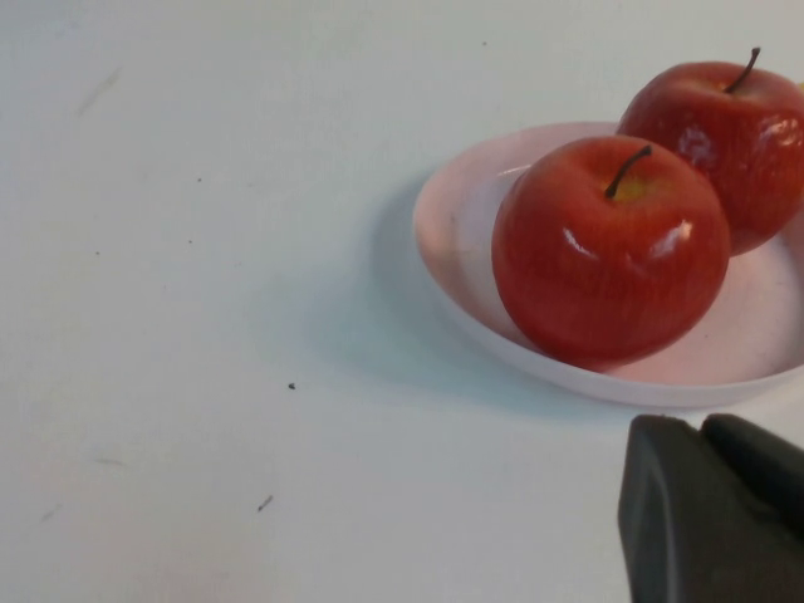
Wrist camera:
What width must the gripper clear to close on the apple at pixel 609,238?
Edge to edge, the apple at pixel 609,238 spans 7.6 cm.
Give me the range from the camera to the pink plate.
The range from the camera to the pink plate is 29.2 cm.
